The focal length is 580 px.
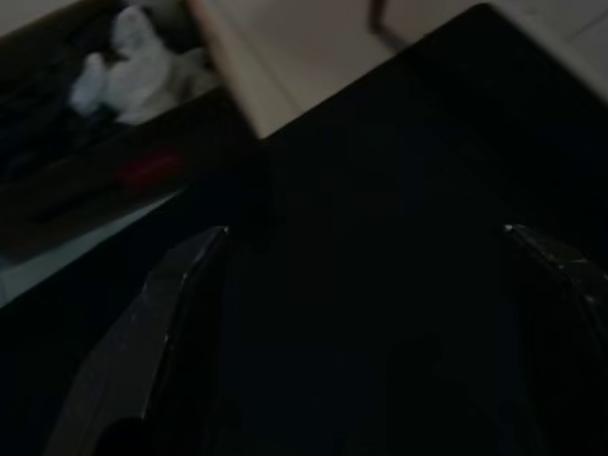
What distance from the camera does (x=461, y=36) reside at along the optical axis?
0.926 meters

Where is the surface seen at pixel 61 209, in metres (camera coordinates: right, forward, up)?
(-0.362, 0.885, 0.029)

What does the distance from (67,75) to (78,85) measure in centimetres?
3.6

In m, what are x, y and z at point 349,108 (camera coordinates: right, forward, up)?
(0.072, 0.918, 0.193)

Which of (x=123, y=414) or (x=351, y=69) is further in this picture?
(x=351, y=69)

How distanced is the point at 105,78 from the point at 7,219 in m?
0.257

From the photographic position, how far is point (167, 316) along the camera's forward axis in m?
0.081

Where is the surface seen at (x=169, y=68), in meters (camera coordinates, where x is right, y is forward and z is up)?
(-0.189, 0.815, 0.226)

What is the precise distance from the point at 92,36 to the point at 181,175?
0.832 ft

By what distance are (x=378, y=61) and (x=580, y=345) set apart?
0.929 m

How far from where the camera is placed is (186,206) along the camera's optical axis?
91.7 centimetres

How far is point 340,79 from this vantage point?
958 mm

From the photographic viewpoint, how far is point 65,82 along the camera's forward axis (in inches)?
32.17

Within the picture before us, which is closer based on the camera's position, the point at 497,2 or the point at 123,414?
the point at 123,414

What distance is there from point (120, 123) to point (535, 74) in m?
0.620

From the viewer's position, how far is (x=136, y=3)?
888mm

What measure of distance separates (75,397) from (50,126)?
80.7cm

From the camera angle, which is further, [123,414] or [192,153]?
[192,153]

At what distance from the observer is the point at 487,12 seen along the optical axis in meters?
0.935

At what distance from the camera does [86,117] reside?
80.2cm

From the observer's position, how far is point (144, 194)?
0.916 metres
